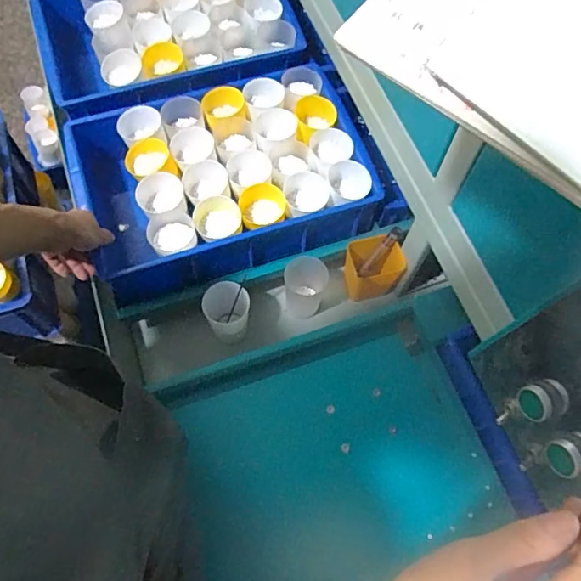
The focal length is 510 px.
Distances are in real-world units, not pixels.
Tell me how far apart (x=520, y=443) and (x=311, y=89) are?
57.8 cm

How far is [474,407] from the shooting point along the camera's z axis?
2.083 feet

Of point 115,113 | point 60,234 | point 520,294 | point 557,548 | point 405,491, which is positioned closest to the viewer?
point 557,548

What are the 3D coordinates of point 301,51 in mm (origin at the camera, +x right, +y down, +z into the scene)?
(18, -376, 797)

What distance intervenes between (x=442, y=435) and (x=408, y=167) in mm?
353

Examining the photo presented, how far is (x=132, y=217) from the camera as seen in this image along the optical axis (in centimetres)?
78.9

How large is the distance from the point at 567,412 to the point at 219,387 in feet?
1.38

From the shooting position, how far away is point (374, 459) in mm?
657

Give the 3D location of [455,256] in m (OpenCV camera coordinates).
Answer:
(0.192, -0.040, 0.589)

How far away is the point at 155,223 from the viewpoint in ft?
2.22

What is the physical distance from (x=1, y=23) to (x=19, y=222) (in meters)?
1.68

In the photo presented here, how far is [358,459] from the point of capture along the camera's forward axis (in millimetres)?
656

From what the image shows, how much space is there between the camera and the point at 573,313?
0.37 metres

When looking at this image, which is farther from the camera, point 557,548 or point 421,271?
point 421,271

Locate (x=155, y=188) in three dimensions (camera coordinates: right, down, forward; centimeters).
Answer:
(-18.5, -13.9, 69.1)

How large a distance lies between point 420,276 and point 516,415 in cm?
40.0

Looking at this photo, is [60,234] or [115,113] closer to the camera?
[60,234]

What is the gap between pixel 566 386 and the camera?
15.56 inches

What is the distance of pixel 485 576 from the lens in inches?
9.94

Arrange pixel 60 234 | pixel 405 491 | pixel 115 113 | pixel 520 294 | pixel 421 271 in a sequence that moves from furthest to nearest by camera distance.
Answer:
1. pixel 421 271
2. pixel 115 113
3. pixel 405 491
4. pixel 60 234
5. pixel 520 294

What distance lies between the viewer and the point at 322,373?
2.271 ft

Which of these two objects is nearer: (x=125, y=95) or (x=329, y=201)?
(x=329, y=201)

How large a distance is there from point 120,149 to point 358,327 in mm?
436
